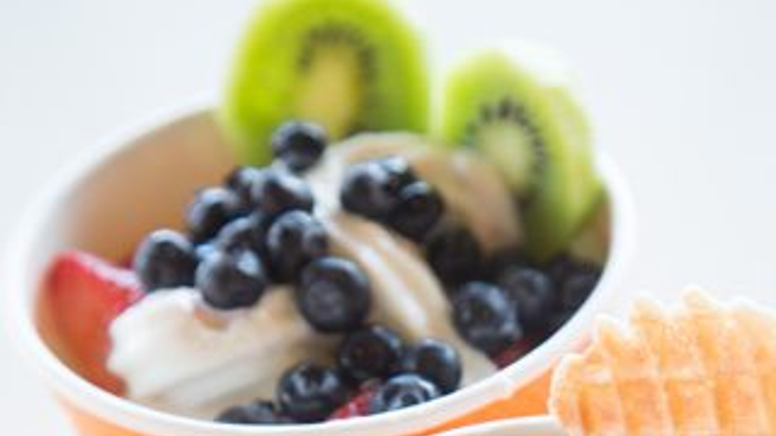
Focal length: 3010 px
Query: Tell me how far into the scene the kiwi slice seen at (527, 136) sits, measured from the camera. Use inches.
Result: 22.3
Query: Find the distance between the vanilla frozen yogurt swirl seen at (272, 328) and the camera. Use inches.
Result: 21.4
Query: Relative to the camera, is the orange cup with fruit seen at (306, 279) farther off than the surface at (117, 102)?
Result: No
